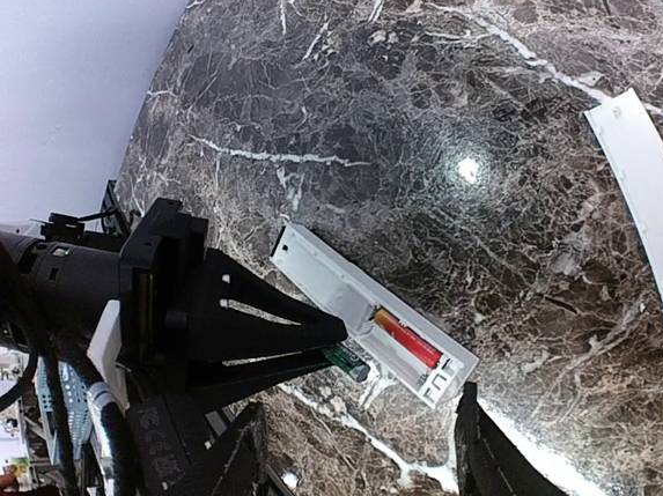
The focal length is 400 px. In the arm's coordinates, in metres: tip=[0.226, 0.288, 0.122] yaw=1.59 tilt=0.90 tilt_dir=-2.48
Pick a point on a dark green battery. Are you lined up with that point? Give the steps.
Dark green battery: pixel (338, 354)
Going straight down, the gripper lands at: (499, 364)
Offset right in the image ≈ -0.060 m
Offset up in the image ≈ 0.009 m
Image right, in the arm's axes = (cos(yaw), sin(yaw)) = (cos(1.59), sin(1.59)) = (-0.019, 1.000)
Image up, in the arm's axes = (-sin(yaw), cos(yaw)) = (-1.000, -0.019)
Move = offset right × image right + offset up × image up = -0.060 × (-0.019, 1.000) + 0.009 × (-1.000, -0.019) = (-0.008, -0.060) m
Goal = tip + move = (0.226, 0.288) + (-0.008, -0.060) = (0.218, 0.228) m
Length of the move = √((-0.008)² + (-0.060)²) = 0.061 m
Lined up (within 0.02 m)? 0.061 ≥ 0.02, so no
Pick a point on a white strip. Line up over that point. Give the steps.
White strip: pixel (652, 184)
Going straight down, the gripper lands at: (499, 364)
Offset right in the image ≈ 0.084 m
Offset up in the image ≈ 0.077 m
Image right, in the arm's axes = (cos(yaw), sin(yaw)) = (cos(1.59), sin(1.59)) = (-0.019, 1.000)
Image up, in the arm's axes = (-sin(yaw), cos(yaw)) = (-1.000, -0.019)
Move = offset right × image right + offset up × image up = 0.084 × (-0.019, 1.000) + 0.077 × (-1.000, -0.019) = (-0.079, 0.083) m
Goal = tip + move = (0.226, 0.288) + (-0.079, 0.083) = (0.147, 0.371) m
Length of the move = √((-0.079)² + 0.083²) = 0.115 m
Already lined up (within 0.02 m)? 0.115 ≥ 0.02, so no
